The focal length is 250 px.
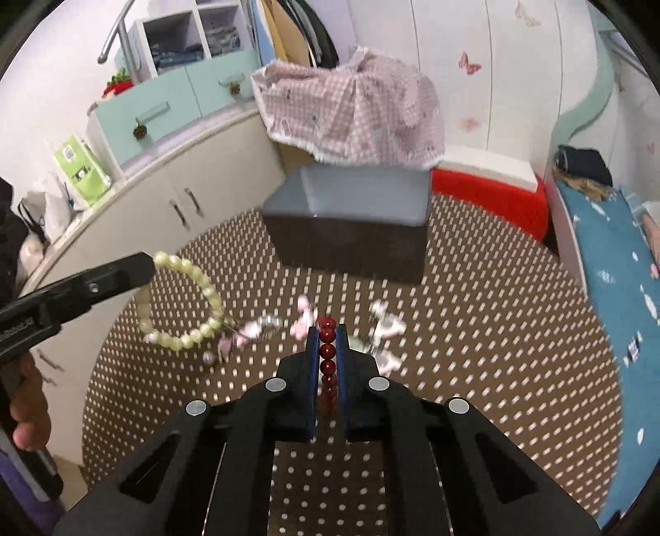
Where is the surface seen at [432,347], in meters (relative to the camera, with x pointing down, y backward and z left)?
(0.053, -0.172, -0.080)

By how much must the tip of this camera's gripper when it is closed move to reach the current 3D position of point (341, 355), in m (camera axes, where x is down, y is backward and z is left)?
(-0.005, 0.033, -0.005)

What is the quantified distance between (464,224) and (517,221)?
3.534ft

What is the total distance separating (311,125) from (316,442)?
3.019 feet

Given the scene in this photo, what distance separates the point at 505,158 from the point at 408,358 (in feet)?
4.694

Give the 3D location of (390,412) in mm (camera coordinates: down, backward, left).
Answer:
(40, -64, -19)

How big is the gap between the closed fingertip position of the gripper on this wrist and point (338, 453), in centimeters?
7.8

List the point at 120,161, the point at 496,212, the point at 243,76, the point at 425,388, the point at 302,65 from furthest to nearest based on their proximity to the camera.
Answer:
the point at 496,212 → the point at 302,65 → the point at 243,76 → the point at 120,161 → the point at 425,388

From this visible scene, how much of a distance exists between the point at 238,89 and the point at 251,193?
475 mm

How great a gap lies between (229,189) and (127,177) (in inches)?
15.92

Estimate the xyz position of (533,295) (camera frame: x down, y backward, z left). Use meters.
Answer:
(0.019, -0.176, -0.191)

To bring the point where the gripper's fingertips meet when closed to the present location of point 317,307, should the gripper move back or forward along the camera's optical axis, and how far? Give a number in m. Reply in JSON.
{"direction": "forward", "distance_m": 0.089}

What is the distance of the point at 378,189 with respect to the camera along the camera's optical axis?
0.204 m

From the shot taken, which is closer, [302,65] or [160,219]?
[160,219]

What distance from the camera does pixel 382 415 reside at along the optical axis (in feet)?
0.225

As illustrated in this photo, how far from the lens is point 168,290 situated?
0.900 feet

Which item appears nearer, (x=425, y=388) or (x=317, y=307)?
(x=425, y=388)

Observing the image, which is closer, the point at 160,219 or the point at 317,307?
the point at 317,307

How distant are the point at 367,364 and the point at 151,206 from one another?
0.831m

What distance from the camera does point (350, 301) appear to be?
216 millimetres

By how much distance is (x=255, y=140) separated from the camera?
2.956 ft

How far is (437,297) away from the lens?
20.1cm

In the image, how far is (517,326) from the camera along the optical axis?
0.531 ft

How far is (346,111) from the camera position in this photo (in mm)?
683

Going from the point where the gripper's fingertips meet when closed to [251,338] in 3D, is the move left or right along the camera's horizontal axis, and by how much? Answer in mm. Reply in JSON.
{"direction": "left", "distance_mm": 64}

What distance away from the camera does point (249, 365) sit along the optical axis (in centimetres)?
19.0

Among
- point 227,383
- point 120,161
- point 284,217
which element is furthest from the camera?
point 120,161
